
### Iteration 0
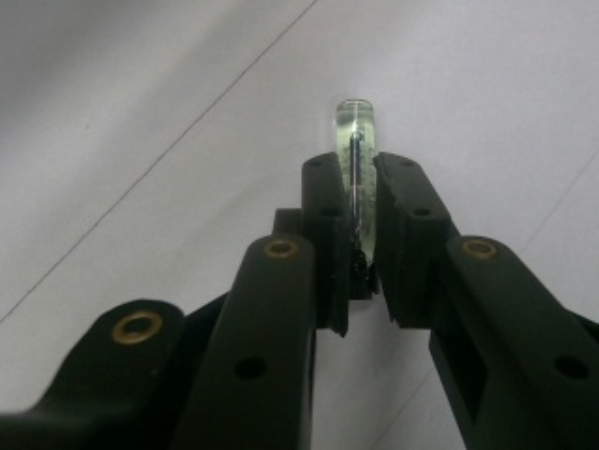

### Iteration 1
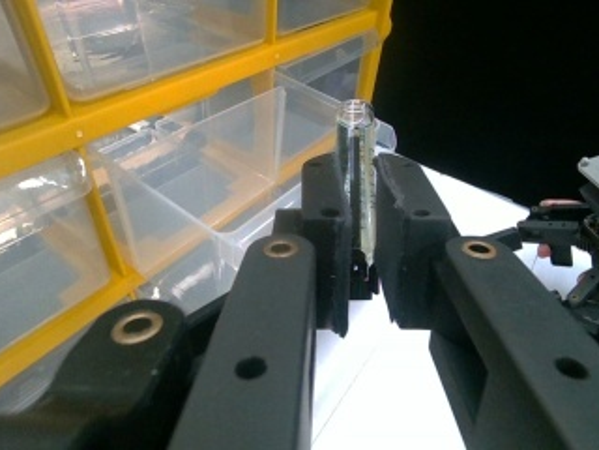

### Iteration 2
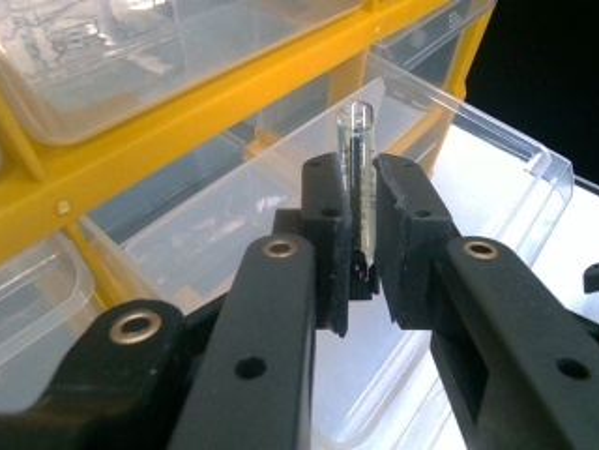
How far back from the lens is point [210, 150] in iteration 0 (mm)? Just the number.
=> 116
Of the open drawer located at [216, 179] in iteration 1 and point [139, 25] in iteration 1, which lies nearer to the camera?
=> point [139, 25] in iteration 1
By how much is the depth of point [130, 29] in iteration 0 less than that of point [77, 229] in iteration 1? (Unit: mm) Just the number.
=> 72
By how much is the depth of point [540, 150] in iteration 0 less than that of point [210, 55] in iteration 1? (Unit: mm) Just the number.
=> 95
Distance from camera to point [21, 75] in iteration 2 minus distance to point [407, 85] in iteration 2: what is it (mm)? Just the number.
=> -76
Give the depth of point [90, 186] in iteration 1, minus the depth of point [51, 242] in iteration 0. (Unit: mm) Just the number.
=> 71
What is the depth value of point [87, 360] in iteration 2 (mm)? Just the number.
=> 59
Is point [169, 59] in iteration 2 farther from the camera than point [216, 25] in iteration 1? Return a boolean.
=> false
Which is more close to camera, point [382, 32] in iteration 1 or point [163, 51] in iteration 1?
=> point [163, 51] in iteration 1
